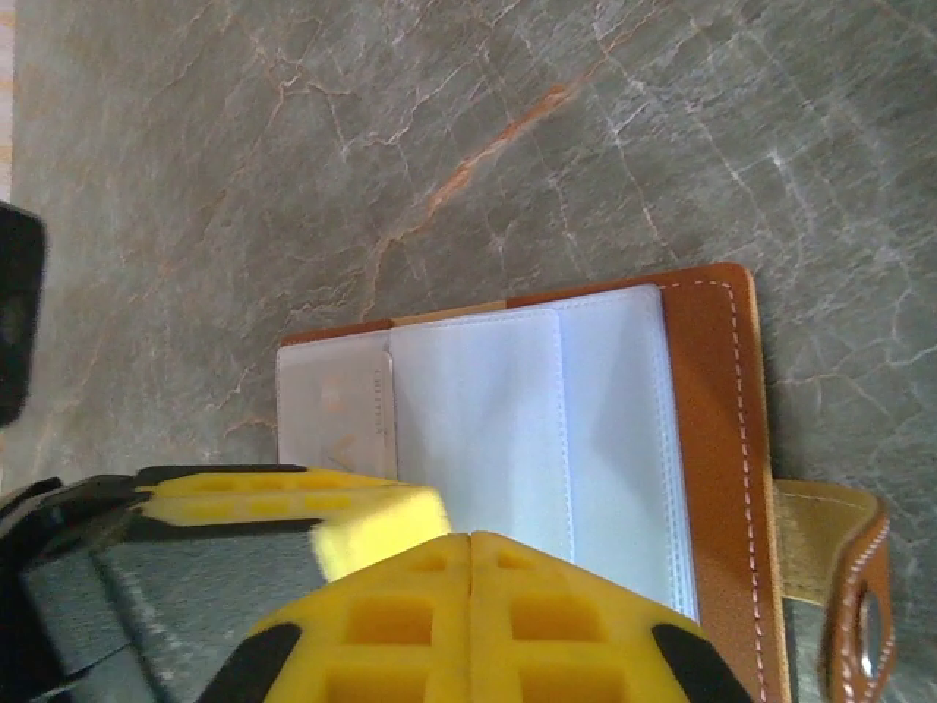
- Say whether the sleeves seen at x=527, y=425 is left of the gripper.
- no
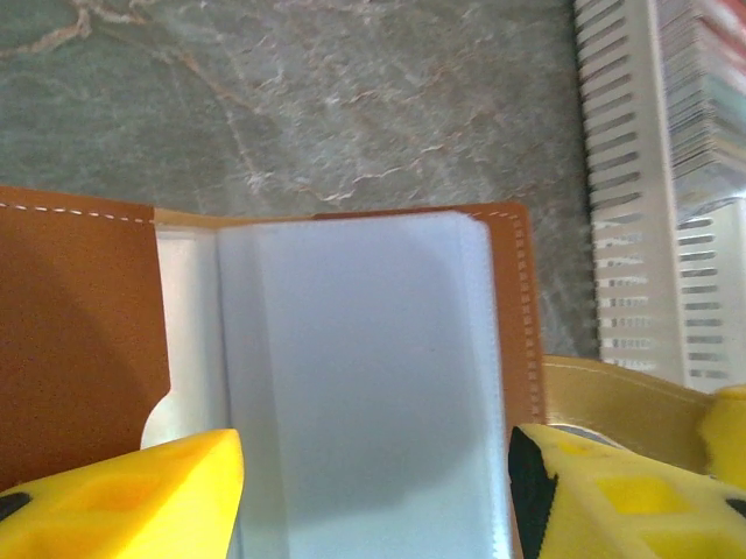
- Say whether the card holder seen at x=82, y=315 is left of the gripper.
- yes
